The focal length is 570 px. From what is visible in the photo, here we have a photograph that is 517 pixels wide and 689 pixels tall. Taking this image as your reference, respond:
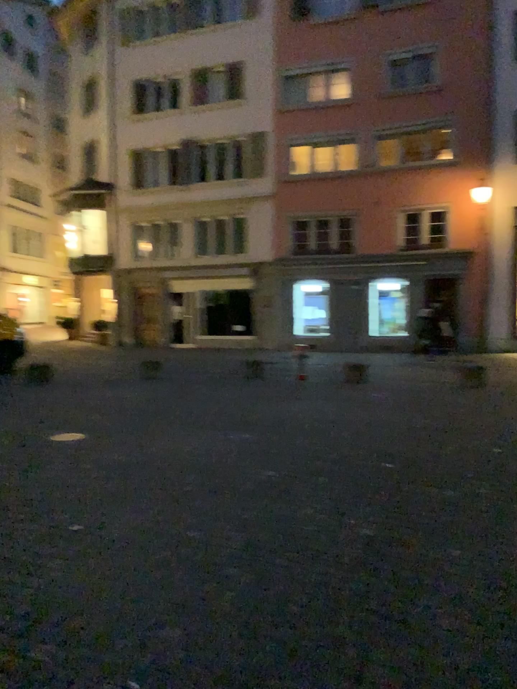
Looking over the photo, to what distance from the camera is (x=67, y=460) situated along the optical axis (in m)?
4.84

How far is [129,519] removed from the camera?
3529mm

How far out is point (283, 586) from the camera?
106 inches

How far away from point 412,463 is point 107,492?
2.36 m

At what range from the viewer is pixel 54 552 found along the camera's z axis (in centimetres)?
309

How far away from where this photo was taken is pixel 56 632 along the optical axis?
233cm

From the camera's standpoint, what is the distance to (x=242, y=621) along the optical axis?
2.39 metres

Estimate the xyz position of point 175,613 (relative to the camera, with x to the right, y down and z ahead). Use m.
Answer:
(-0.36, 1.19, 2.46)

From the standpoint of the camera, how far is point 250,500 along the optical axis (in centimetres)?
384

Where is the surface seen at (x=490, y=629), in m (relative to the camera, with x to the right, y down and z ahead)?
(0.93, 1.17, 2.27)

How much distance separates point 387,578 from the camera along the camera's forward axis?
2.74 metres

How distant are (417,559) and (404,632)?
68 centimetres

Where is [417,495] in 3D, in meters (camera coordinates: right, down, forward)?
(1.08, 1.07, 3.86)

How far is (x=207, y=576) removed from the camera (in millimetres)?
2789
